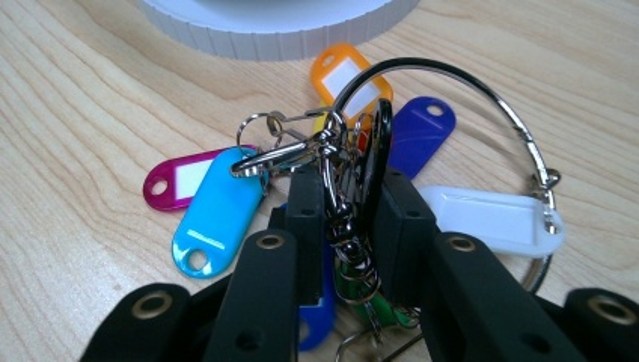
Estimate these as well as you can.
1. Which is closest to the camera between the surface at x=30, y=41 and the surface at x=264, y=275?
the surface at x=264, y=275
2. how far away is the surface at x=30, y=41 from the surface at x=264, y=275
7.2 inches
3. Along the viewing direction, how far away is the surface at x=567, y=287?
4.2 inches
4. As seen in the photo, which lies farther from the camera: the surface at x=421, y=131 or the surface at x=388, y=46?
the surface at x=388, y=46
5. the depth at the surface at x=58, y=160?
5.1 inches
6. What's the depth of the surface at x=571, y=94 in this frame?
5.5 inches
